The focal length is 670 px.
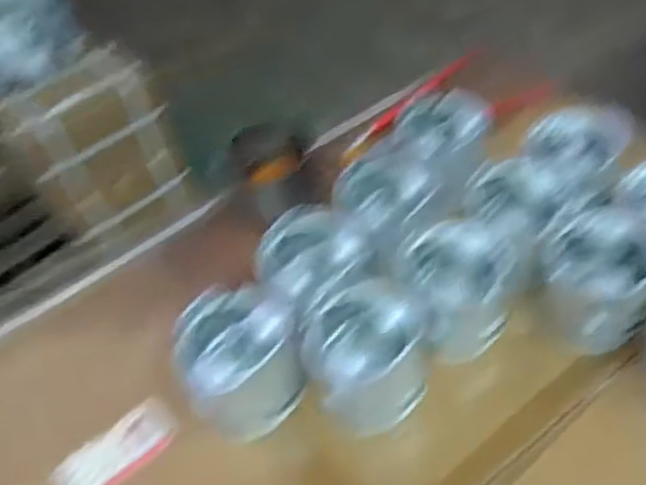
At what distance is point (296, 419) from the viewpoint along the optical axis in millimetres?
576

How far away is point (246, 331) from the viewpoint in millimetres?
575

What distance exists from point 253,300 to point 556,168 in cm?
32.5

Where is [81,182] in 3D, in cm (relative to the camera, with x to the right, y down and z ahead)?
(-54.3, -13.5, 153.7)

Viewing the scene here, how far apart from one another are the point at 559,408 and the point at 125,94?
1.284 metres

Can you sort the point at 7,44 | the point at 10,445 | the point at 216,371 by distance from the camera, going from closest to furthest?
1. the point at 216,371
2. the point at 10,445
3. the point at 7,44

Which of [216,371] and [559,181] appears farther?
[559,181]

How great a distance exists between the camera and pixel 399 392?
0.570 metres

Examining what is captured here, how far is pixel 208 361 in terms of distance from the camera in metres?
0.562

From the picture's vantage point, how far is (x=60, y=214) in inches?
63.31

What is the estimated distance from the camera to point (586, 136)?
696 millimetres

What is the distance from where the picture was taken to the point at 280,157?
72.0cm

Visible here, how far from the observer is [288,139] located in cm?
72.1

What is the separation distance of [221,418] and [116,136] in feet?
3.684

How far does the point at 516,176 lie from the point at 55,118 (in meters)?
1.102

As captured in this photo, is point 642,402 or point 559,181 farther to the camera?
point 559,181

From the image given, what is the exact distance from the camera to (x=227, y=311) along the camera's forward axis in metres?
0.581

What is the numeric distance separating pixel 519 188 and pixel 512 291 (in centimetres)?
11.4

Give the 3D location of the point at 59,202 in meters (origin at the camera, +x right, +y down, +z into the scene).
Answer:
(-0.609, -0.091, 1.581)

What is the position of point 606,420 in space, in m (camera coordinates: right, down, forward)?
(0.247, 0.155, 0.566)

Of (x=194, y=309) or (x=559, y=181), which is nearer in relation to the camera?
(x=194, y=309)

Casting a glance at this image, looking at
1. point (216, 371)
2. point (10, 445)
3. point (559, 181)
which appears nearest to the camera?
point (216, 371)

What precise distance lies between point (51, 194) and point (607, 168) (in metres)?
1.300
